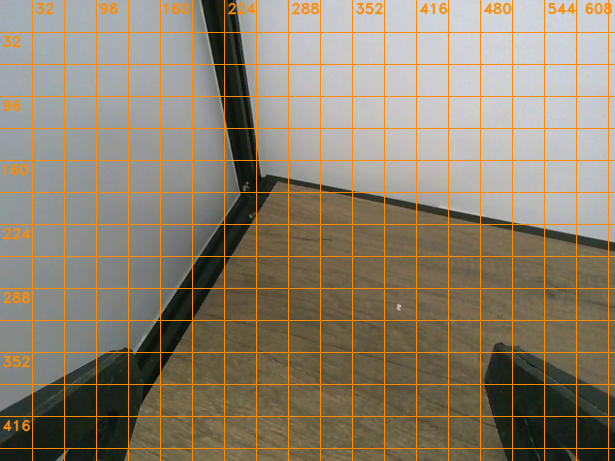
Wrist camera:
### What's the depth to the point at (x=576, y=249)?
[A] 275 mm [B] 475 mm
B

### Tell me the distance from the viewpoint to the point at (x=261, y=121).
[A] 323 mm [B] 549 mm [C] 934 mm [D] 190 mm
B

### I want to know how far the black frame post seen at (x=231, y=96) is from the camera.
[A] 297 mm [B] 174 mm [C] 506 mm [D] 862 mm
C

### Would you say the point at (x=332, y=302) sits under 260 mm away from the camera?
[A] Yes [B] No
B

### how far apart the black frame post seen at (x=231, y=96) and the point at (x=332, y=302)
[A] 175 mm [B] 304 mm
B

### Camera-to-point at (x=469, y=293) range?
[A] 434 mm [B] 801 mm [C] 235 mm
A

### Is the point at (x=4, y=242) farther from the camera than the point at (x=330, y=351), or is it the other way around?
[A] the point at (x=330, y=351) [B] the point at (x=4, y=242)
A

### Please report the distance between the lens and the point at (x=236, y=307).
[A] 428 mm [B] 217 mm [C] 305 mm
A

